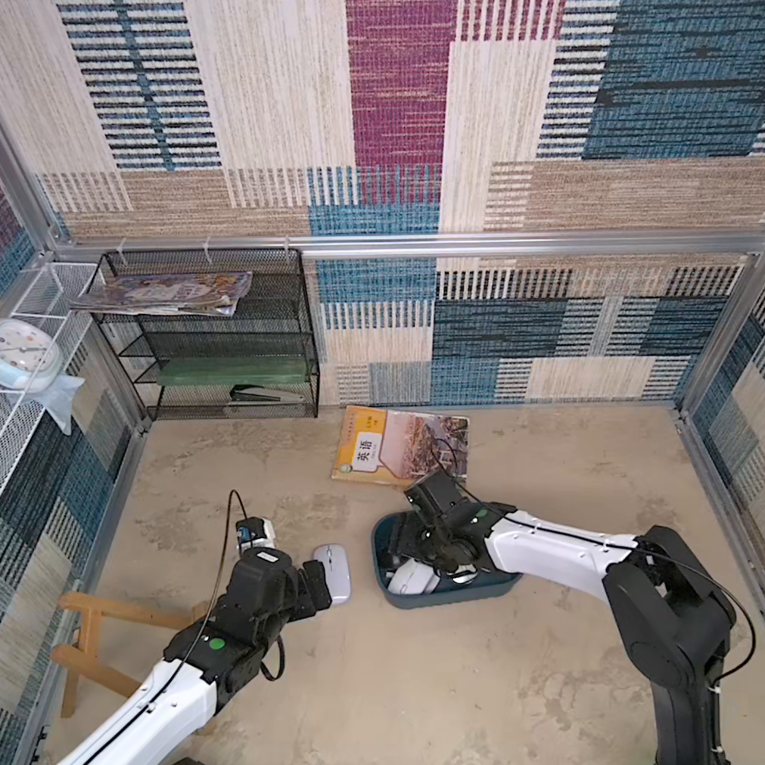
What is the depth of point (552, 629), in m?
0.92
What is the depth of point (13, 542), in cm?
85.5
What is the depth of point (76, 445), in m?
1.03
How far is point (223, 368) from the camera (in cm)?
113.1
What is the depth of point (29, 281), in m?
0.88
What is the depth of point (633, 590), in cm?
51.3
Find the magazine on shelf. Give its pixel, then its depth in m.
(216, 293), 0.887 m
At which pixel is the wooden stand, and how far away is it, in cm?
(83, 657), 68.5 cm
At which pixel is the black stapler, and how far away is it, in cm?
(241, 393), 111.4 cm
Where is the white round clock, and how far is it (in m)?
(10, 353), 0.761 m
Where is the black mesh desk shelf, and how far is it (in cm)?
(192, 332), 110.7 cm
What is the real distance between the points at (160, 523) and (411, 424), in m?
0.52
